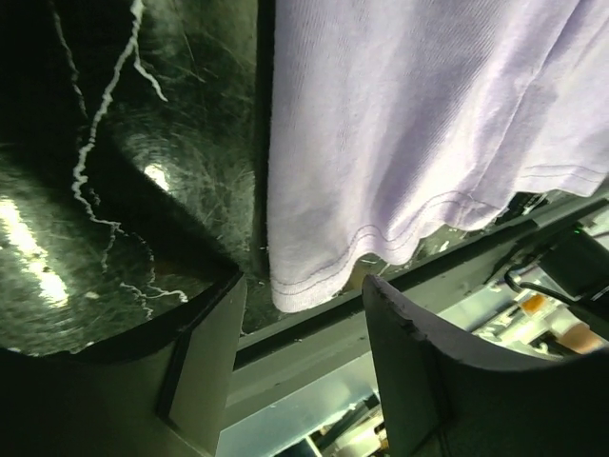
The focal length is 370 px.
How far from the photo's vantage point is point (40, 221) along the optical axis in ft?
0.283

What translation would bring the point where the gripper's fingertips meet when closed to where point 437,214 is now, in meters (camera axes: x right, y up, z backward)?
(0.067, 0.028, -0.034)

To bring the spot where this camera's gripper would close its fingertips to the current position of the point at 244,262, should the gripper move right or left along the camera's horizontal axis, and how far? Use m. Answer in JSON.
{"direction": "left", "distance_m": 0.022}

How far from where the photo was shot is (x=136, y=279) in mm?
120

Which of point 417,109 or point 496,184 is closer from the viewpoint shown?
point 417,109

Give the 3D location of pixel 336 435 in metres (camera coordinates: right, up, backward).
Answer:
(0.069, -0.464, -0.840)

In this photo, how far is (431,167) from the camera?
5.17 inches

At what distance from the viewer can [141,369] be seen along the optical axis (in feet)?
0.199

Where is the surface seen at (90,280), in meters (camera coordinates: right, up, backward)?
(-0.064, -0.014, -0.109)

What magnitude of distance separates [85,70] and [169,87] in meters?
0.016

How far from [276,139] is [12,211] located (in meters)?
0.064

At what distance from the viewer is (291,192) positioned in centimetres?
11.4

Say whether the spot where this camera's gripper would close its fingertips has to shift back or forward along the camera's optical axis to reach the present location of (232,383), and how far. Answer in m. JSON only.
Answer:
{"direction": "forward", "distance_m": 0.094}

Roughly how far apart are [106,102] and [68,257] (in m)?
0.047

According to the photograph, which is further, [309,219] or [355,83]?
[309,219]

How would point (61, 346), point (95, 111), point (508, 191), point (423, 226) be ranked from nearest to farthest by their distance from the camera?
point (95, 111)
point (61, 346)
point (508, 191)
point (423, 226)

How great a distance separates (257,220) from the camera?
0.129m

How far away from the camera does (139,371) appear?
0.197 feet

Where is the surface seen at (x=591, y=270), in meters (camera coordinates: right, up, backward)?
(0.304, -0.041, -0.391)

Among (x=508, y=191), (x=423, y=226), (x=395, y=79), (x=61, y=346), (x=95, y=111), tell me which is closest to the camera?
(x=95, y=111)

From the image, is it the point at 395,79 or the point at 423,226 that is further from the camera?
the point at 423,226

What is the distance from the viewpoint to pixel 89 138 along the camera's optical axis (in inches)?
3.06

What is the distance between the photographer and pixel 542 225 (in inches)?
15.23

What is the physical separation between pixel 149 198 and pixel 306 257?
0.062m

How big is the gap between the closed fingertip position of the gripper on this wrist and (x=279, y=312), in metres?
0.058

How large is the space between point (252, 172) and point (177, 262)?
0.041 metres

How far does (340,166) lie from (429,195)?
0.063 meters
